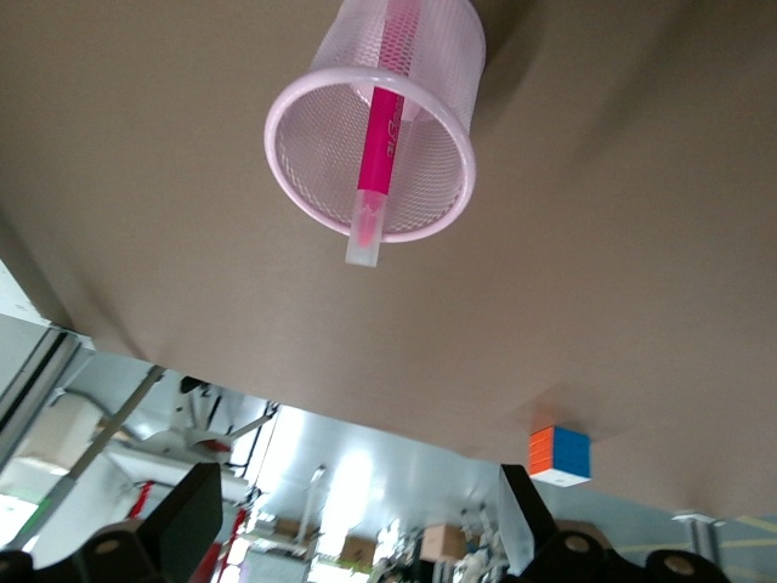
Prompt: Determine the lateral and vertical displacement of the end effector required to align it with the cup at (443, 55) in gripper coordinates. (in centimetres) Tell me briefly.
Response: It's 3 centimetres right and 15 centimetres up.

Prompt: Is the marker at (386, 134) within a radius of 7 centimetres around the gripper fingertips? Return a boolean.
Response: false

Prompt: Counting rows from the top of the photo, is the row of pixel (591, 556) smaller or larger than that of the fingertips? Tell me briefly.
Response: The row number is larger for pixel (591, 556).

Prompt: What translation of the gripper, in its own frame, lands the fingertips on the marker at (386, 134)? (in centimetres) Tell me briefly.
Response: You'd move 1 centimetre right, 13 centimetres up and 6 centimetres forward.

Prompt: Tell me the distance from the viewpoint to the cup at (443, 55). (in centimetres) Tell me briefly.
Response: The cup at (443, 55) sits about 18 centimetres away.

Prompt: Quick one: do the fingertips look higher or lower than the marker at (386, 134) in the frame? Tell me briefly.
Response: In the frame, the fingertips appear lower than the marker at (386, 134).

